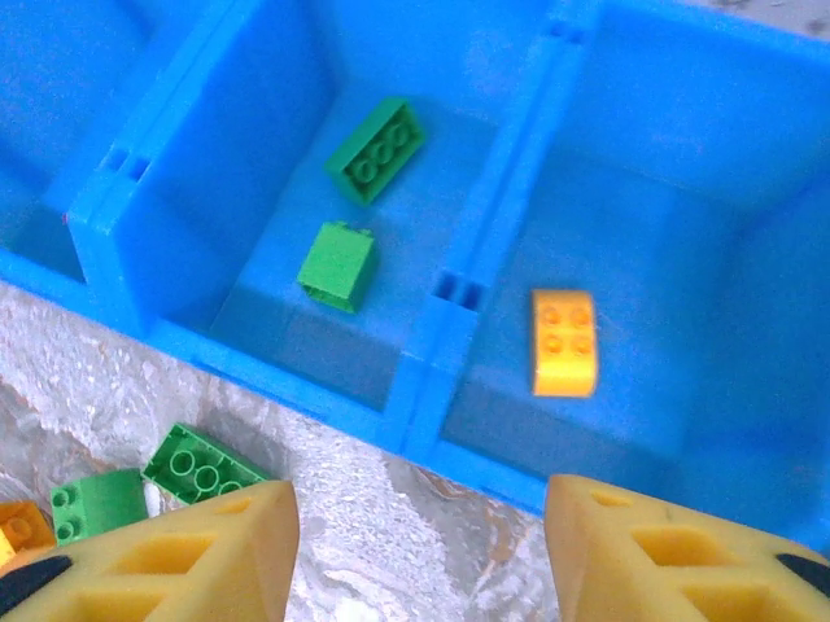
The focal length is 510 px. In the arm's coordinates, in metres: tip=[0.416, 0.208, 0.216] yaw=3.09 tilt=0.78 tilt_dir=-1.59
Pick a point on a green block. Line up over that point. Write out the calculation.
Green block: pixel (384, 141)
Where the gripper would land: (431, 494)
Offset right in the picture: about -0.024 m
Offset up in the picture: about 0.204 m
Picture right, in the arm's axes = (cos(yaw), sin(yaw)) = (cos(3.09), sin(3.09)) = (-0.999, 0.052)
Picture up, in the arm's axes = (-sin(yaw), cos(yaw)) = (-0.052, -0.999)
Move = offset right * picture right + offset up * picture up = -0.024 * (-0.999, 0.052) + 0.204 * (-0.052, -0.999) = (0.013, -0.205) m
New position = tip + move = (0.416, 0.208) + (0.013, -0.205) = (0.429, 0.003) m
Length of the move = sqrt(0.013^2 + (-0.205)^2) = 0.205 m
Lined up before moving (within 0.02 m)? 0.205 >= 0.02, so no
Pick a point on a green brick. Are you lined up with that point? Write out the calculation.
Green brick: pixel (99, 504)
Where the gripper would land: (431, 494)
Offset right in the picture: about -0.171 m
Offset up in the picture: about -0.004 m
Picture right, in the arm's axes = (cos(yaw), sin(yaw)) = (cos(3.09), sin(3.09)) = (-0.999, 0.052)
Picture up, in the arm's axes = (-sin(yaw), cos(yaw)) = (-0.052, -0.999)
Move = offset right * picture right + offset up * picture up = -0.171 * (-0.999, 0.052) + (-0.004) * (-0.052, -0.999) = (0.171, -0.005) m
New position = tip + move = (0.416, 0.208) + (0.171, -0.005) = (0.587, 0.203) m
Length of the move = sqrt(0.171^2 + (-0.005)^2) = 0.171 m
Lined up (within 0.02 m)? 0.171 >= 0.02, so no
